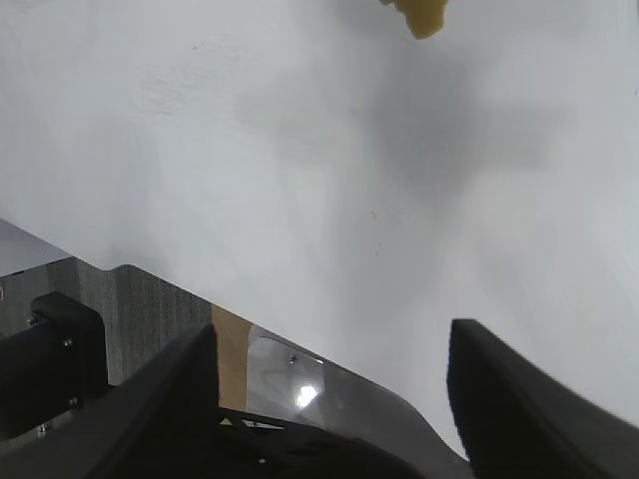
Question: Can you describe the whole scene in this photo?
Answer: The camera looks down at a mostly bare white surface, with part of a yellowish-brown object cut off at the top edge. Dark, blurry gripper fingers show along the bottom. Past the edge of the surface at the lower left are a grey textured floor and a black object.

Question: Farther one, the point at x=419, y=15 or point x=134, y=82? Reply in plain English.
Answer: Point x=134, y=82.

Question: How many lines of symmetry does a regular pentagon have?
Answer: A regular pentagon has five lines of symmetry.

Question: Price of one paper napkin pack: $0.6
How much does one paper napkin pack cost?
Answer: $0.6

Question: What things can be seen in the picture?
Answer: A white surface, a partly visible yellowish-brown object, dark gripper fingers, a black object at the left and a grey textured floor.

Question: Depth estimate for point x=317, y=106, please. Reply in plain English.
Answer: That's 344 millimeters.

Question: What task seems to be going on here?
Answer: The gripper is over a white surface and isn't visibly holding anything, so the exact task isn't clear.

